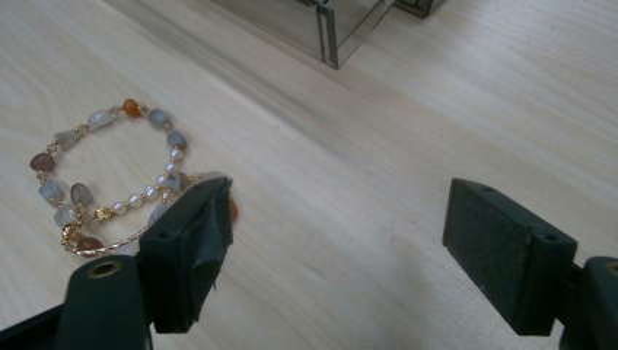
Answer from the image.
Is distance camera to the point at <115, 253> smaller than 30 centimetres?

yes

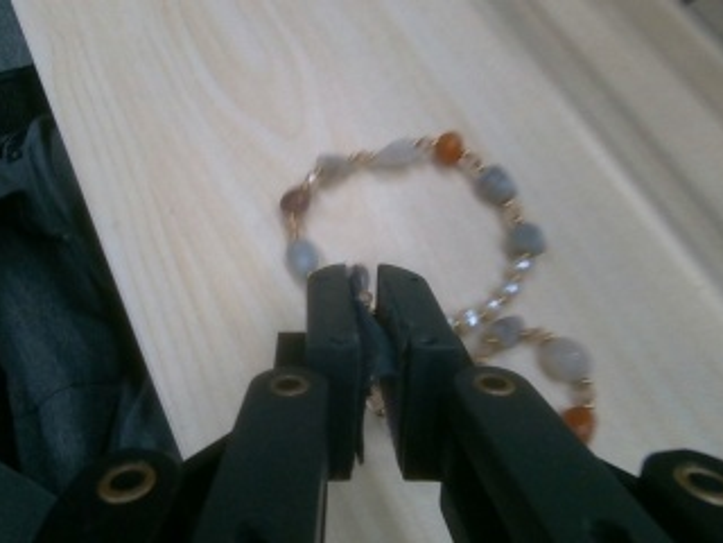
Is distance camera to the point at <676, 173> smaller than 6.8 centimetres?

no

